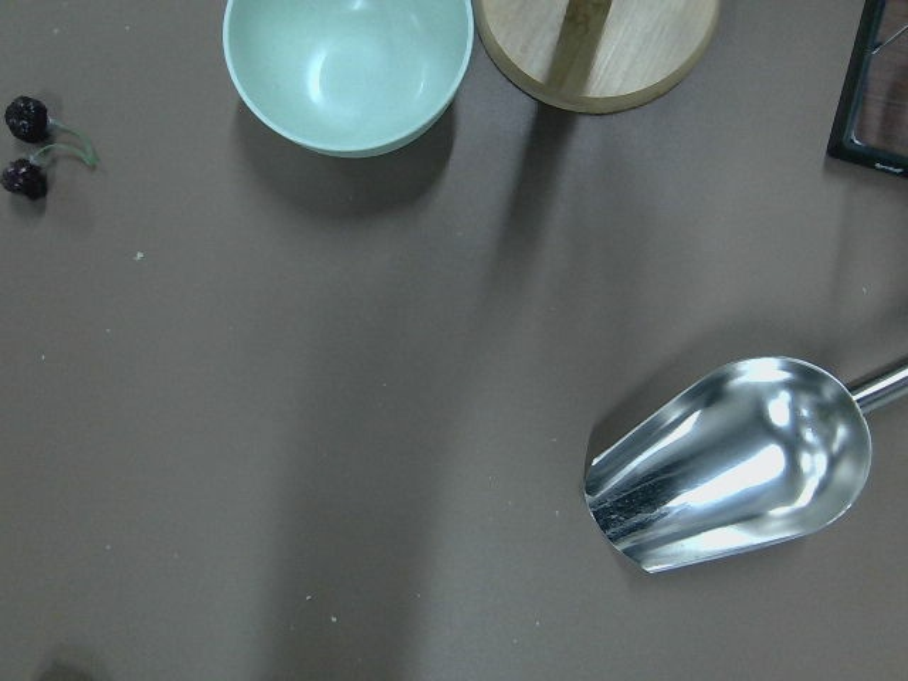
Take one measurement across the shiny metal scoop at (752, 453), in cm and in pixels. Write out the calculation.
Physical span ≈ 14.9 cm
Endpoints: (586, 495), (866, 425)
Span in pixels = √((866 - 586)² + (495 - 425)²) = 289 px
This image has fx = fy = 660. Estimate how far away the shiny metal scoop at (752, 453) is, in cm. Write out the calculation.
Distance from the camera = focal length · physical span / span in pixels = 660 · 14.9 / 289 = 34.0 cm
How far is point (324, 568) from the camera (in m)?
0.384
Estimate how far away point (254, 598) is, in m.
0.384
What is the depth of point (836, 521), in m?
0.379
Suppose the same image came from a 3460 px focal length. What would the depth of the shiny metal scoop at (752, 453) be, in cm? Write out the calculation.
Distance from the camera = focal length · physical span / span in pixels = 3460 · 14.9 / 289 = 178.4 cm
